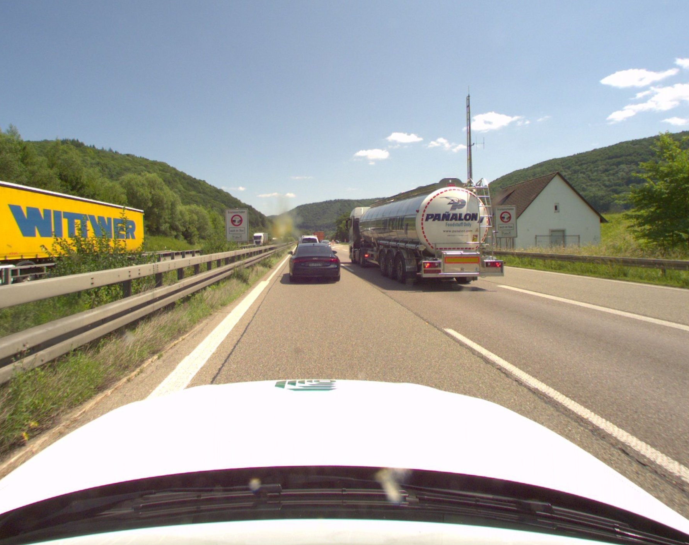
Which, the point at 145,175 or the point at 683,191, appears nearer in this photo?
the point at 683,191

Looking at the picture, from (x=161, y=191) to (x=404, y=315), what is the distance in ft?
212

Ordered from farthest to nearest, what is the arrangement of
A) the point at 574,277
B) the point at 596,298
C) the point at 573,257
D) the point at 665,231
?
the point at 665,231
the point at 573,257
the point at 574,277
the point at 596,298

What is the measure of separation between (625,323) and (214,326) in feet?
23.7

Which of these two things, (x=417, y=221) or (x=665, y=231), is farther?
(x=665, y=231)

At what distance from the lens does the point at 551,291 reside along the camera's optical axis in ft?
37.0

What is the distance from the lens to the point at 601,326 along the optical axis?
7.02m

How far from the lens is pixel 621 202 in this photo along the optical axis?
65.0 feet

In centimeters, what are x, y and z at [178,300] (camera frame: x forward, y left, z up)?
(670, 311, -52)

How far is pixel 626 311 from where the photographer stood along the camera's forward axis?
27.7 ft

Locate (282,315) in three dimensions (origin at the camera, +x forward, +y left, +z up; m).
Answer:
(7.68, 1.32, -0.86)

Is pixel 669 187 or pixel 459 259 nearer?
pixel 459 259

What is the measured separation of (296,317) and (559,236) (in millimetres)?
32365

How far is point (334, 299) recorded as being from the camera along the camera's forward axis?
9793 mm

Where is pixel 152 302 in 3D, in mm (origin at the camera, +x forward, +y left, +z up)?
(5772, 3102, -474)

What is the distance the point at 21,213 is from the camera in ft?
43.1

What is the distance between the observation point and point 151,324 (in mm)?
5326

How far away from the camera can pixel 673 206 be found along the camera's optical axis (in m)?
19.0

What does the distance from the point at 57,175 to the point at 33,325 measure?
154ft

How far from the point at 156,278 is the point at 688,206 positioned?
22.6 meters

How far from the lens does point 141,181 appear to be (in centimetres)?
5723

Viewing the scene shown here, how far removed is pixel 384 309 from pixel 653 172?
18619mm

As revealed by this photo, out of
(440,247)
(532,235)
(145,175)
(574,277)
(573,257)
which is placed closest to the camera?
(440,247)
